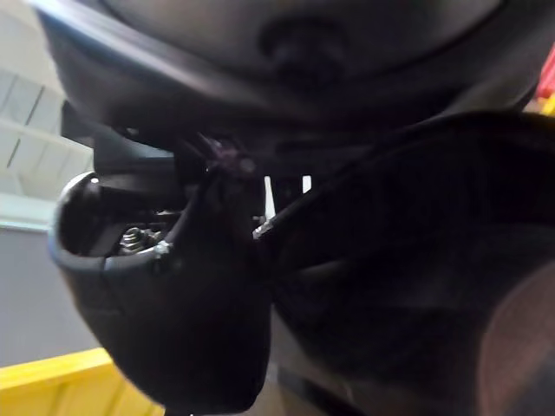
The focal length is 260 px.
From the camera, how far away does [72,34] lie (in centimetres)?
3.8

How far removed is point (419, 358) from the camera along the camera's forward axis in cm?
6.1

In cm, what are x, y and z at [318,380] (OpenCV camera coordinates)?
(1.0, 4.8, 7.4)

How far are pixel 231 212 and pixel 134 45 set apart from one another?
3.6 centimetres

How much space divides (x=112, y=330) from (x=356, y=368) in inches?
2.22

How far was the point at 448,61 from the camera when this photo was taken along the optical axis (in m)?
0.04

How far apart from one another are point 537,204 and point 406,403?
56 mm

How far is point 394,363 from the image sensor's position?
2.44 inches

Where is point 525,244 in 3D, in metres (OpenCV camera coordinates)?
(0.055, 0.007, 0.058)

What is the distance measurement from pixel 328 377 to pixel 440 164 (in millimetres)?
62

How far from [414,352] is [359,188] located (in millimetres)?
41

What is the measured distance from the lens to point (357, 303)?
6.6 centimetres

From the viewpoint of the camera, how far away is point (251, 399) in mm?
70

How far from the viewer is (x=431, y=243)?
0.205ft

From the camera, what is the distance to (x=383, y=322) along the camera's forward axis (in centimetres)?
6.3

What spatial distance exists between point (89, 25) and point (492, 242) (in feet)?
0.28

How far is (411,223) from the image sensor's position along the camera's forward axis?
64 millimetres

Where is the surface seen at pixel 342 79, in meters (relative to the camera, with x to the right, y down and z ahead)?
(0.010, -0.023, 0.044)
